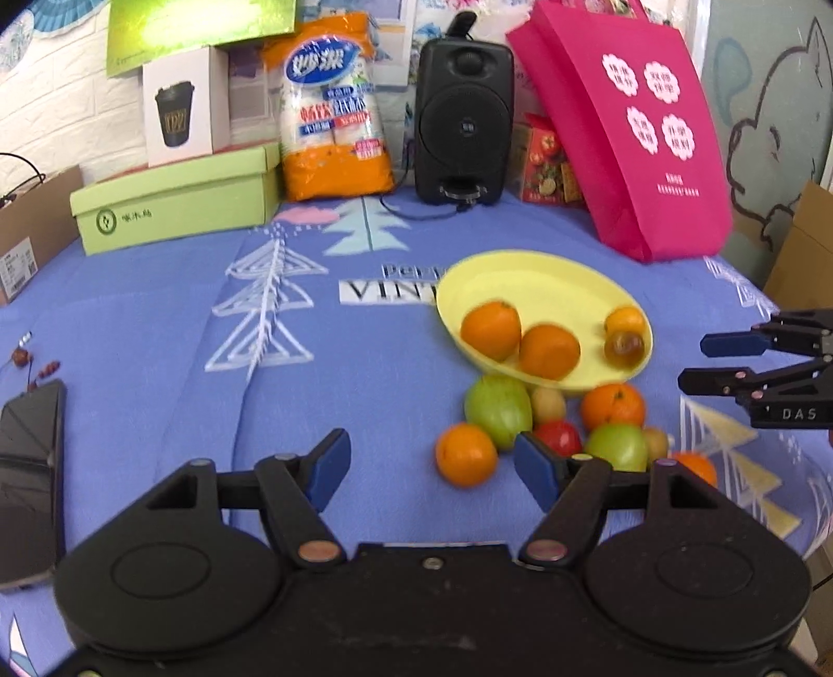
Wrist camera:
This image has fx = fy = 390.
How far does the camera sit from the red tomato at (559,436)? 0.196 metres
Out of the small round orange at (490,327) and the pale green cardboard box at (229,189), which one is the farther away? The pale green cardboard box
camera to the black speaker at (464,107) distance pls 0.418 metres
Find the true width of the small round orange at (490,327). 0.040 metres
